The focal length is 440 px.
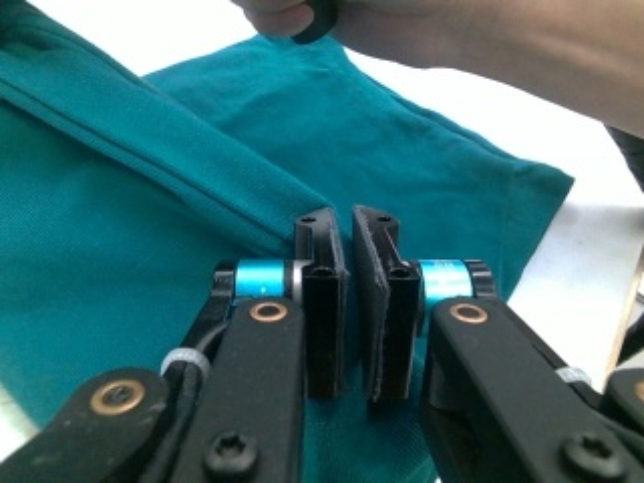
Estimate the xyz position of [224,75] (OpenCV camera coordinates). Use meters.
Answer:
(-0.057, -0.097, 0.254)

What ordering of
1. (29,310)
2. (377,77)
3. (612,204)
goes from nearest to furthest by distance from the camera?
(29,310) → (612,204) → (377,77)

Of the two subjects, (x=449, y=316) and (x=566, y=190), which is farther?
(x=566, y=190)

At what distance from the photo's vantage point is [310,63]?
271 mm

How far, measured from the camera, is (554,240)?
0.239 meters

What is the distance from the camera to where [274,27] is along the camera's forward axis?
0.606 feet

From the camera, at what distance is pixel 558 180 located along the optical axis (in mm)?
241

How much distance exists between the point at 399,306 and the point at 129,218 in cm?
11.1

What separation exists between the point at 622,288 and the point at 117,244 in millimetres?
237

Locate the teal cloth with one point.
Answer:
(127, 202)

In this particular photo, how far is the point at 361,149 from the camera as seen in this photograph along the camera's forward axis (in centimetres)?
23.2

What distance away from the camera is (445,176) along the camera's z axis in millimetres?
236

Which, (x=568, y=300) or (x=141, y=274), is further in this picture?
(x=568, y=300)

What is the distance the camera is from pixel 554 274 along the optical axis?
22.4cm

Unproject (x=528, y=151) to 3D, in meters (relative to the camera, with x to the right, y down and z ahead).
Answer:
(0.132, -0.058, 0.285)

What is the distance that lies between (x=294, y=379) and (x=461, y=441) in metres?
0.031

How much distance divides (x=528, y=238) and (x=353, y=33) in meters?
0.130

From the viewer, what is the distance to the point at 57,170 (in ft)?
0.522
